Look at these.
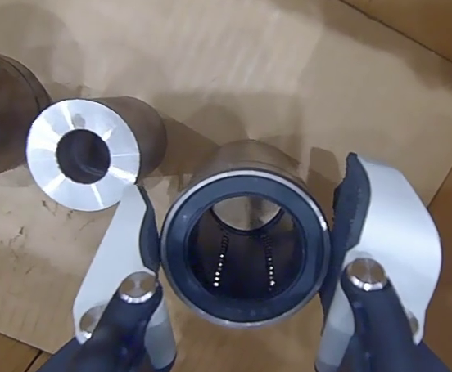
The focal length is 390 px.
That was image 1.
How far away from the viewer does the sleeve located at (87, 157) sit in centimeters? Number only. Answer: 14.1
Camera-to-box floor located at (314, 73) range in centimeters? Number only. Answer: 16.5
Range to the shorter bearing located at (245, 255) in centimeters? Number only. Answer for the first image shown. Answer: 13.4
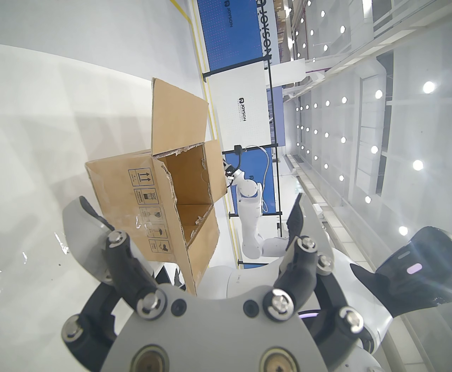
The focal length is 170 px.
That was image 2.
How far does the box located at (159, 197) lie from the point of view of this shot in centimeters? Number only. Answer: 31.3
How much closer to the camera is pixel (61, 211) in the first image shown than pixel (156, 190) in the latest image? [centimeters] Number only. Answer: 12.1
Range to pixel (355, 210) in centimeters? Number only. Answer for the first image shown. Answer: 9.2
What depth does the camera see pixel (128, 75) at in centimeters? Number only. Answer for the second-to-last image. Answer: 17.1
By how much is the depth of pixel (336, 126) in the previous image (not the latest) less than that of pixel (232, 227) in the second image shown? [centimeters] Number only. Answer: 383.8
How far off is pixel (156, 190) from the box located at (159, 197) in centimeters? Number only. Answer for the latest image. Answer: 1.3
